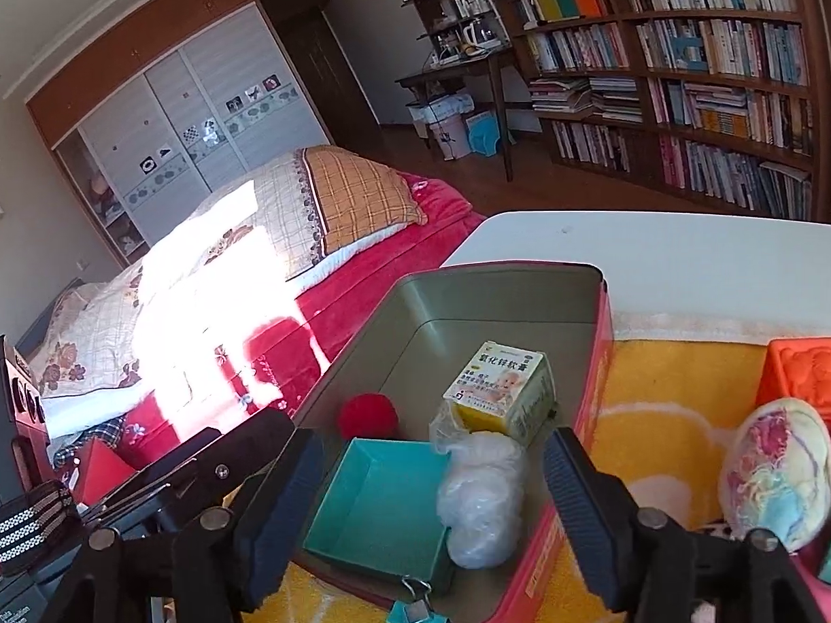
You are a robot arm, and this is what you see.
Query: is the red pompom ball seen at <370, 416> thinner than 1 inch across
A) Yes B) No
Result: B)
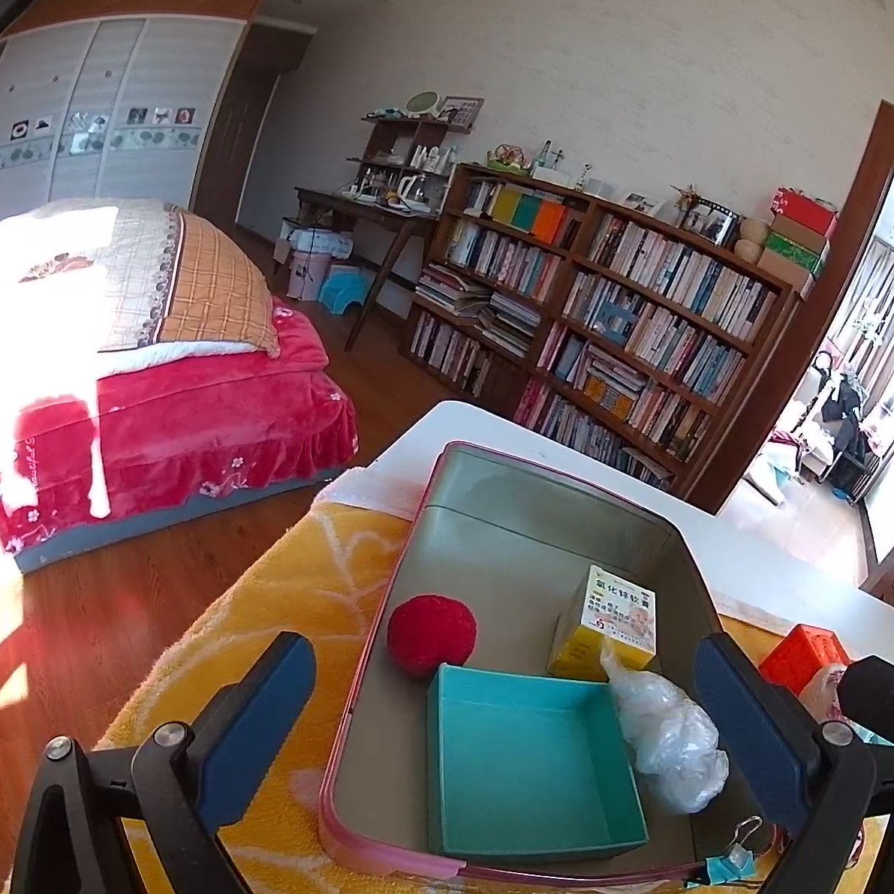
Query: is the red yarn ball thinner than 3 inches across
A) Yes B) No
Result: A)
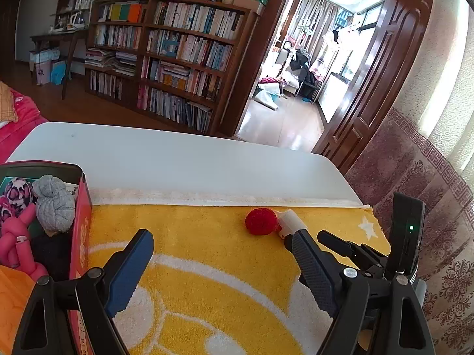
Query: is the fuzzy red pom-pom ball seen at <260, 221> thinner than 0.9 inches across
A) Yes B) No
Result: B)
